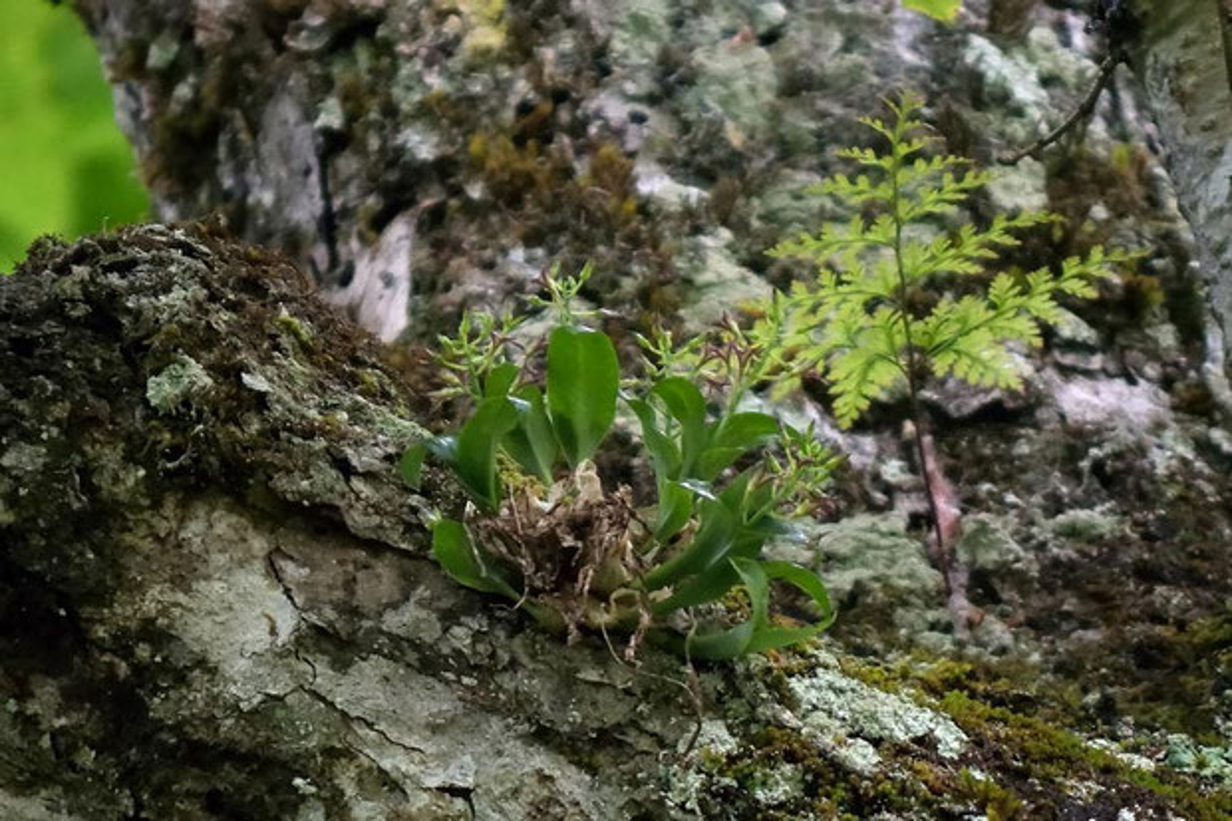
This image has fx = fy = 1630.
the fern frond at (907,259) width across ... 0.116 m
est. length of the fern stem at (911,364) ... 0.156 m
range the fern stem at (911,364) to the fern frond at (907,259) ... 0.035 m
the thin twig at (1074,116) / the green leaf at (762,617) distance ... 0.226 m
